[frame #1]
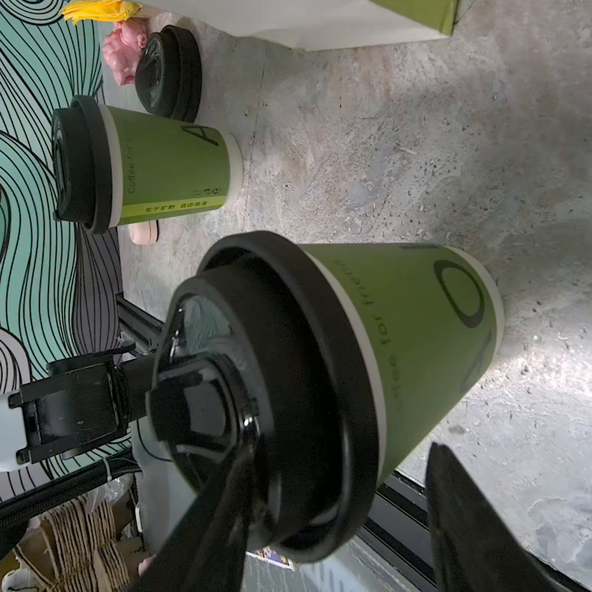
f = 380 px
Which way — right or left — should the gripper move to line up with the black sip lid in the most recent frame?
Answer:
left
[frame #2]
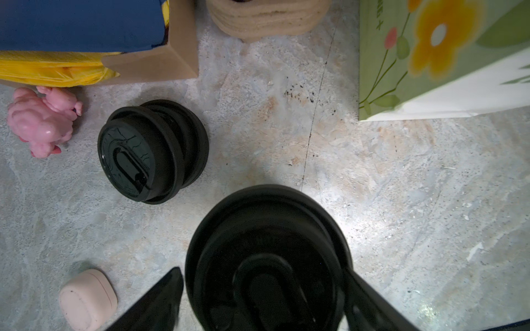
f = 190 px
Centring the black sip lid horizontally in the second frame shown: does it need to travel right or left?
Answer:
right
